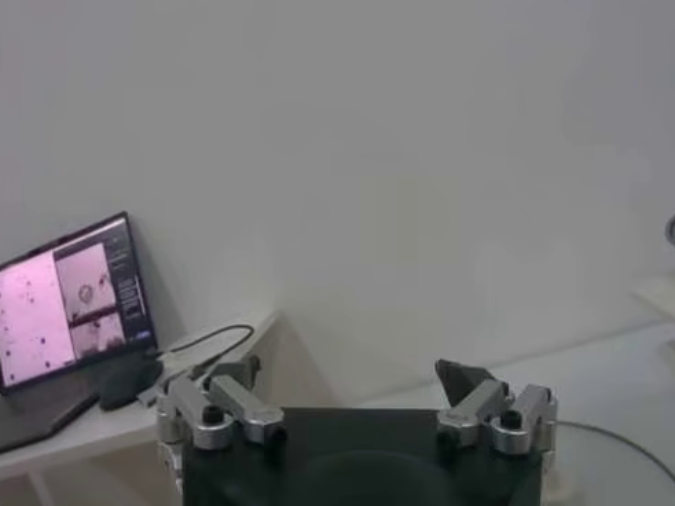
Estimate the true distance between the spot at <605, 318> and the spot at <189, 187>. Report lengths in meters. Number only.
0.706
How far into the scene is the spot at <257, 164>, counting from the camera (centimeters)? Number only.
76.1
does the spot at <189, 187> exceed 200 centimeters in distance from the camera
no
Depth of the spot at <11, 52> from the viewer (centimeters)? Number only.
83.5
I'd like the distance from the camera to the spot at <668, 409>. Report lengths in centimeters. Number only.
49.7
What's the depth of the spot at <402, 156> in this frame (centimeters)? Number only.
70.6
